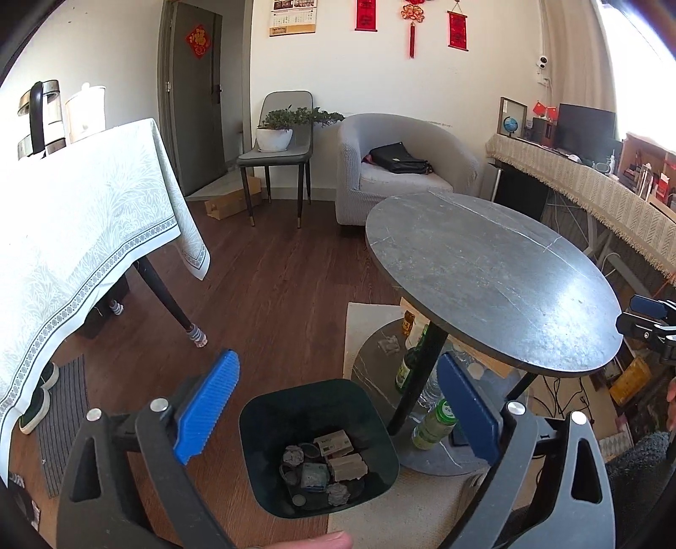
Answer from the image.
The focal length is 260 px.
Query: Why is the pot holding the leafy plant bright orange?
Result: The plant's pot is actually white, not orange.
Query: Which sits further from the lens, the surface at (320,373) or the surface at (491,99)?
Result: surface at (491,99)
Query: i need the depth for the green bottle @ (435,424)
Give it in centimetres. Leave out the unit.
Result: 36.9
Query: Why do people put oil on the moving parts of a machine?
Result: Oil reduces friction, so the parts move smoothly and wear out more slowly.
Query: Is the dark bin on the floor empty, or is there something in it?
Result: It has several small items lying in the bottom.
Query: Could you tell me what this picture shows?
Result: It shows a living room with a grey oval table, an armchair, a potted plant on a chair and red wall decorations, seen from behind a gripper with blue pads.
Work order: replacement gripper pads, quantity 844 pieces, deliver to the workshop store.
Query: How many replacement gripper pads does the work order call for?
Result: The work order calls for 844 pieces.
